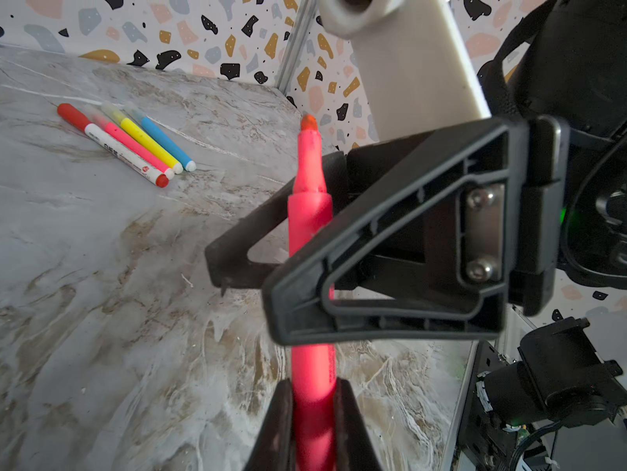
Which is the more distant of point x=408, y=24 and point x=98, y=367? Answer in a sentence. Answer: In this photo, of point x=408, y=24 and point x=98, y=367, the more distant one is point x=98, y=367.
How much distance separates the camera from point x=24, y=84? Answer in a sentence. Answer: The photo places point x=24, y=84 at a depth of 0.34 m.
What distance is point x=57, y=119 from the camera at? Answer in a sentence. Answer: The photo places point x=57, y=119 at a depth of 0.33 m.
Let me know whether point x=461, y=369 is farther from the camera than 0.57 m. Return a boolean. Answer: False
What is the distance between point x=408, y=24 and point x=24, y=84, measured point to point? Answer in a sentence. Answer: In the real scene, point x=408, y=24 and point x=24, y=84 are separated by 0.47 m, point to point.
